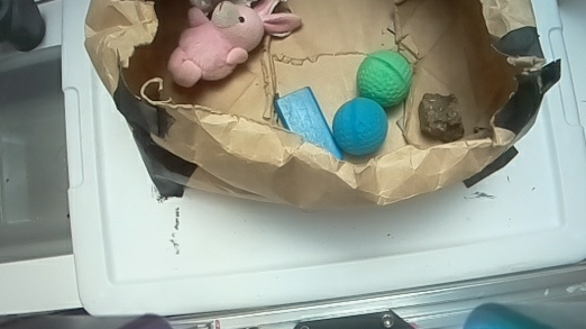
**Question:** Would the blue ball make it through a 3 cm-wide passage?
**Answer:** No.

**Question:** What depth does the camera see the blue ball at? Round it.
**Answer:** Roughly 27 cm.

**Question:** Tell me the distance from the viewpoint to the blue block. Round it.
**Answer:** Roughly 28 cm.

